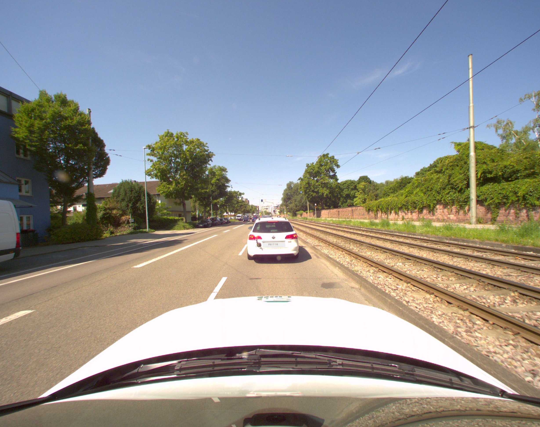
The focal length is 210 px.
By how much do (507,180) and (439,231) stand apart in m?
8.43

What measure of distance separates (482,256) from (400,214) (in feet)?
60.5

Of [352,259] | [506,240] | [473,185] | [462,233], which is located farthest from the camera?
[473,185]

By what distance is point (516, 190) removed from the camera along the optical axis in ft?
41.1

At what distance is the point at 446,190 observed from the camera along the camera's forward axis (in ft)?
57.0

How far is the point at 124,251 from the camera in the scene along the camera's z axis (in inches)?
460

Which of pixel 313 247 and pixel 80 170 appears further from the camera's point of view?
pixel 80 170

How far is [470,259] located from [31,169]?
1048 inches

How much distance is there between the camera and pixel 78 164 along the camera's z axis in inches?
651

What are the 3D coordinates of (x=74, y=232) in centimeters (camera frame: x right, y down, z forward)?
(-1417, 133, 1544)

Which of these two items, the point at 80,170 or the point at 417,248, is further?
the point at 80,170

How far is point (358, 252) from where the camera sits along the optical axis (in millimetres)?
8153

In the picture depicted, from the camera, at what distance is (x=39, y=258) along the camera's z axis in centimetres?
1022

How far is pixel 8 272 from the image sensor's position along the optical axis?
800 centimetres

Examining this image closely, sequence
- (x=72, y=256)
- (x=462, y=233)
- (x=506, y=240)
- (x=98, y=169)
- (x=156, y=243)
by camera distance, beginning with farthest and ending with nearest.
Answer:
(x=98, y=169) > (x=156, y=243) > (x=72, y=256) > (x=462, y=233) > (x=506, y=240)

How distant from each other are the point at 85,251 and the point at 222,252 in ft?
30.8

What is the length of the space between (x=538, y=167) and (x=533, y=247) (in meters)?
9.44

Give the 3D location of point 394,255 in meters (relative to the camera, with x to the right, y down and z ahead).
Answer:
(4.24, 1.40, 7.21)

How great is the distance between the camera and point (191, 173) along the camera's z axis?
34752 millimetres

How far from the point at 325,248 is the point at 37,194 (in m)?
22.2

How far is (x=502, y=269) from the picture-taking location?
5113mm

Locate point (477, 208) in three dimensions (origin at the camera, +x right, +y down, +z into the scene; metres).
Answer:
(14.79, -0.34, 15.10)

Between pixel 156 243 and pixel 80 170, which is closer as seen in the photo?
pixel 156 243
